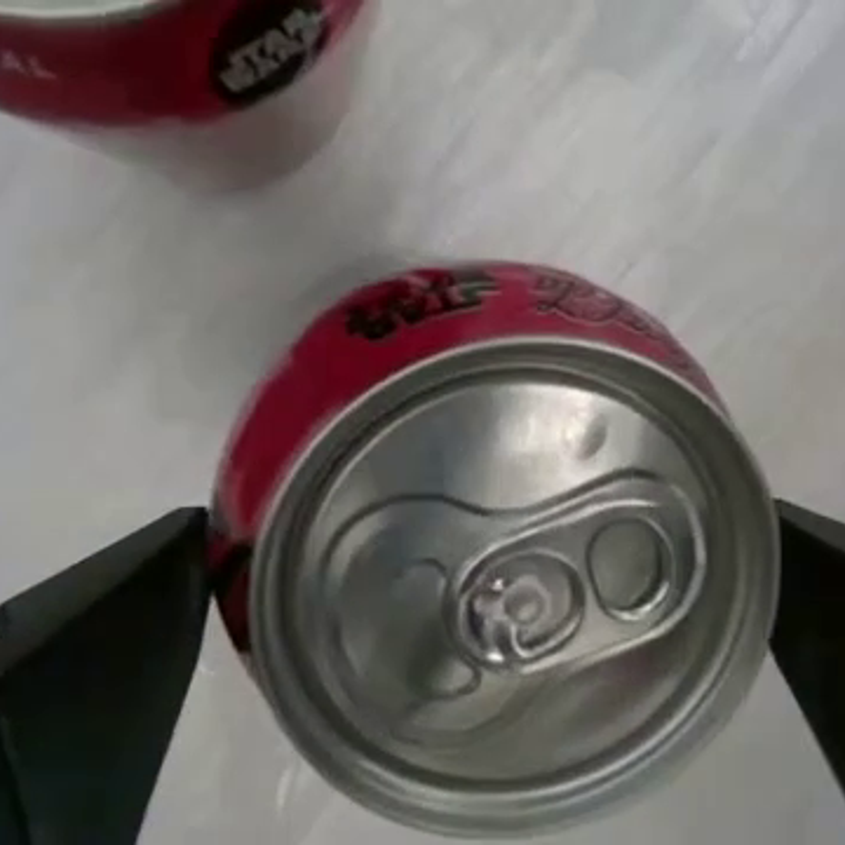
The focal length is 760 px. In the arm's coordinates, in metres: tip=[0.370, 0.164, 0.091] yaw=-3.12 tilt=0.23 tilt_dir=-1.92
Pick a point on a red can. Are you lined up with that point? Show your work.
Red can: pixel (491, 564)
Spot straight below the gripper: (474, 546)
Offset right in the picture ~ -0.002 m
Offset up in the picture ~ 0.005 m, ignoring height (the point only appears below the landing spot because of the viewpoint)
Picture right, in the arm's axes = (cos(yaw), sin(yaw)) = (cos(-3.12), sin(-3.12)) = (-1.000, -0.022)
Picture up, in the arm's axes = (-sin(yaw), cos(yaw)) = (0.022, -1.000)
Move = offset right * picture right + offset up * picture up = -0.002 * (-1.000, -0.022) + 0.005 * (0.022, -1.000) = (0.002, -0.005) m
Target = tip + move = (0.370, 0.164) + (0.002, -0.005) = (0.372, 0.159) m
Distance to move = sqrt(0.002**2 + (-0.005)**2) = 0.005 m
Lined up (within 0.02 m)? 0.005 < 0.02, so yes
